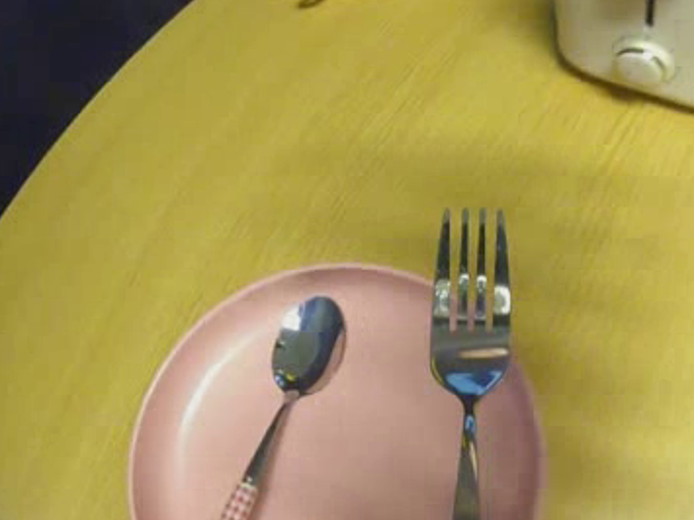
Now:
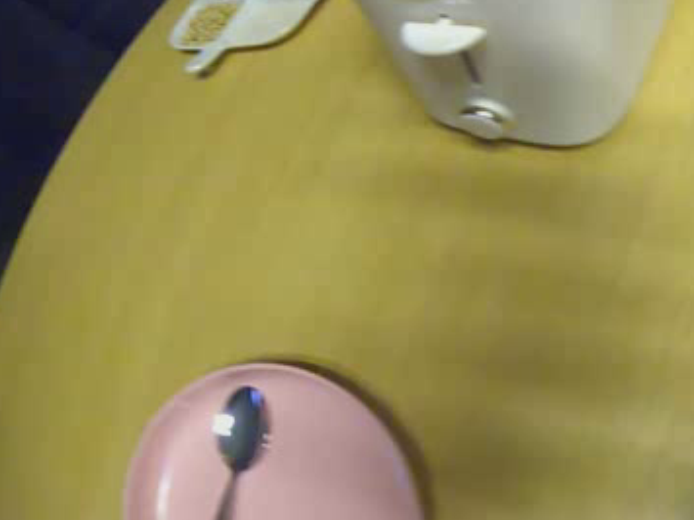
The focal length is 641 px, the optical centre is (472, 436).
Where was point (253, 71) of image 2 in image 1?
[362, 7]
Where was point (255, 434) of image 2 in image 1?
[325, 352]
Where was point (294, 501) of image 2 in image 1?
[352, 441]
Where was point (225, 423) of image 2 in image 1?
[290, 336]
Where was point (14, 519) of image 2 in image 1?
out of view
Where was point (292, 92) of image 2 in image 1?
[405, 30]
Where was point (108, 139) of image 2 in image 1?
[183, 55]
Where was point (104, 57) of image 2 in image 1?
[169, 4]
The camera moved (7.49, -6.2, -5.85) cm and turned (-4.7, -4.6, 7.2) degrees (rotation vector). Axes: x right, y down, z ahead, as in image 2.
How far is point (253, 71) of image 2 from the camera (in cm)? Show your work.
Same point in image 1: (362, 7)
Lens distortion: too large to triangulate
Estimated depth ≈ 43.1 cm
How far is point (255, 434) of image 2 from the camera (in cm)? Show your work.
Same point in image 1: (325, 352)
Lens distortion: too large to triangulate
Estimated depth ≈ 36.5 cm
